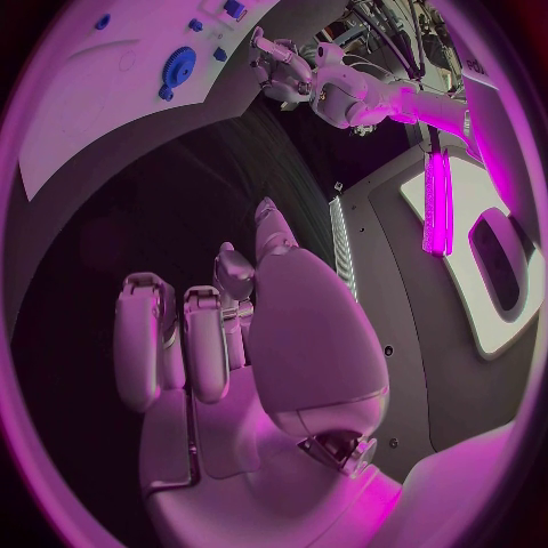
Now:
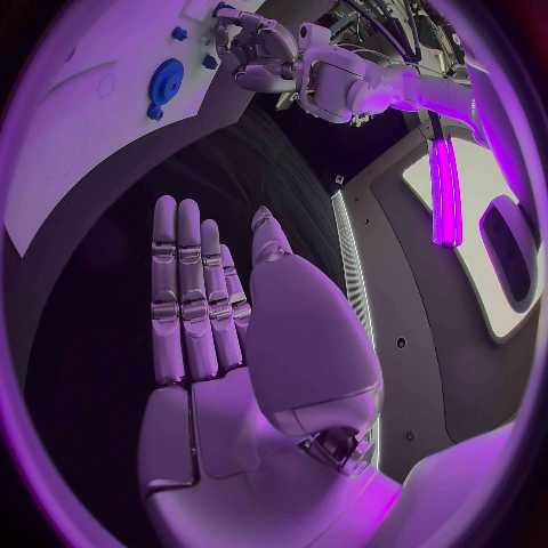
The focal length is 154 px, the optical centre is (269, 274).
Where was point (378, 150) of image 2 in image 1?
[379, 161]
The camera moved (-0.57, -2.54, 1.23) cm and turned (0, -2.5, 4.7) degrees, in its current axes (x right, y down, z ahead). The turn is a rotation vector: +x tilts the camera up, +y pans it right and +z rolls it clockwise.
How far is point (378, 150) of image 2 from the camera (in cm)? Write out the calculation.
In image 1: (379, 161)
Lens distortion: too large to triangulate
Depth ≈ 201.0 cm
